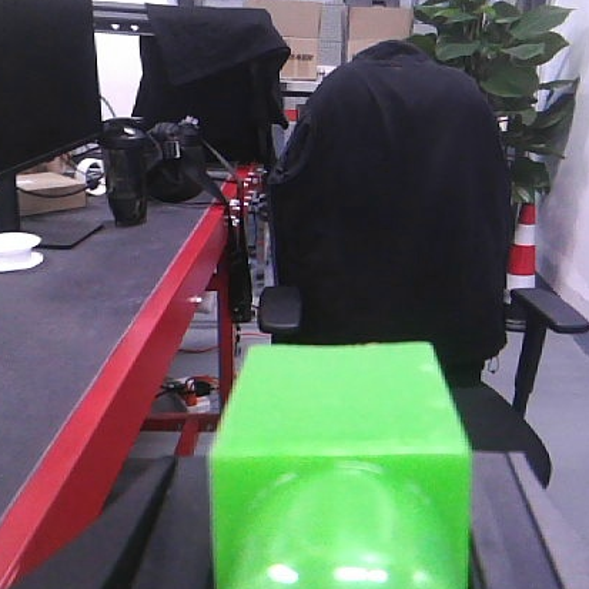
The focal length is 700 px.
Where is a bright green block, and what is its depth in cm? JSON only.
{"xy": [344, 545], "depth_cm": 7.4}
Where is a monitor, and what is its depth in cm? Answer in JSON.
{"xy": [23, 89], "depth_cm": 132.8}
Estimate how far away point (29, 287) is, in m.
1.15
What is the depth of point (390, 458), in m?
0.08
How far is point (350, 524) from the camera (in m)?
0.08
